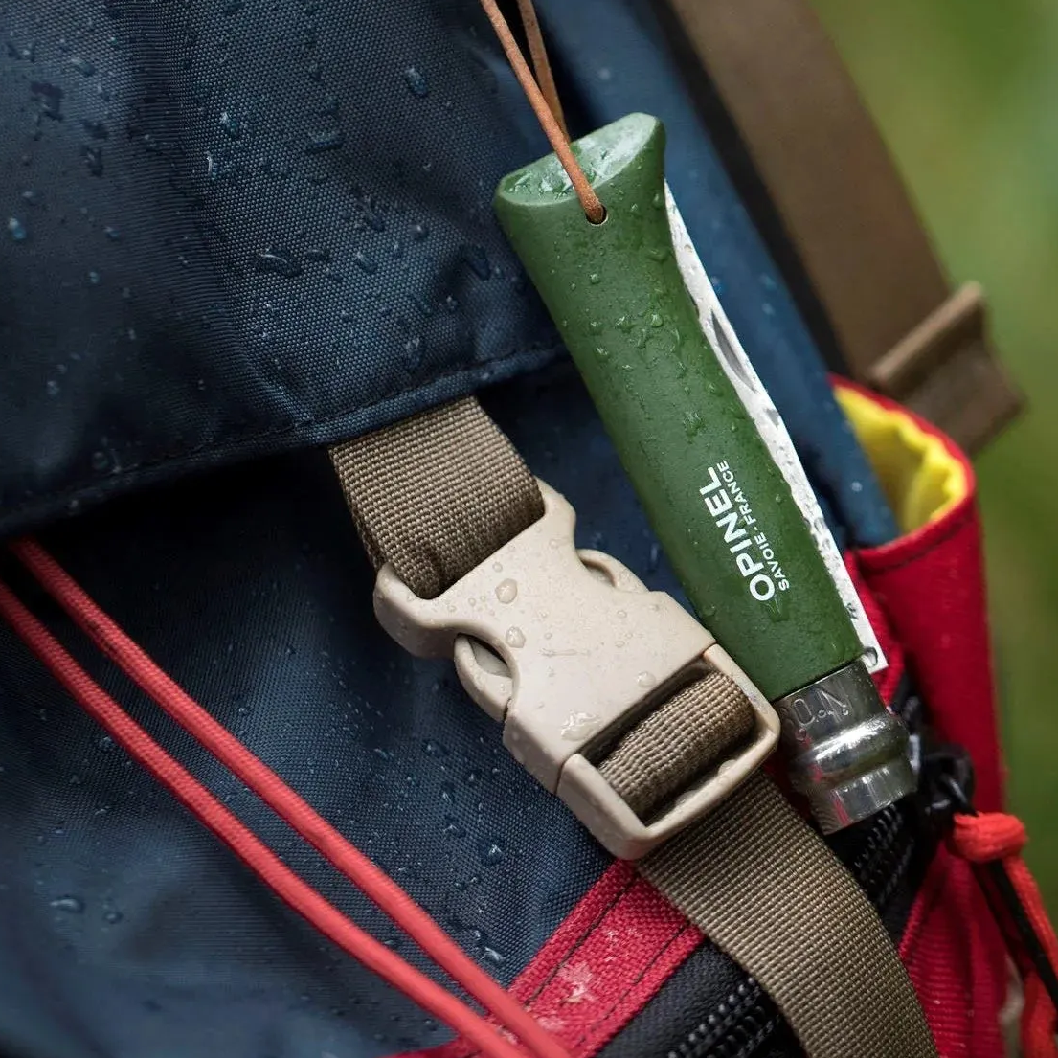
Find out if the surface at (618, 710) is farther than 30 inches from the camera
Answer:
Nope
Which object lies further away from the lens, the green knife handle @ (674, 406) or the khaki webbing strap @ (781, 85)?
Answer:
The khaki webbing strap
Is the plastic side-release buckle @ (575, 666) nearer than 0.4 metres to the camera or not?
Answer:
Yep
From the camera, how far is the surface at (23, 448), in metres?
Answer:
0.275 metres
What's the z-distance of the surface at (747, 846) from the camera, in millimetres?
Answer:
293 millimetres
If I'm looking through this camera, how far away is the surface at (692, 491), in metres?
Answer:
0.301 metres
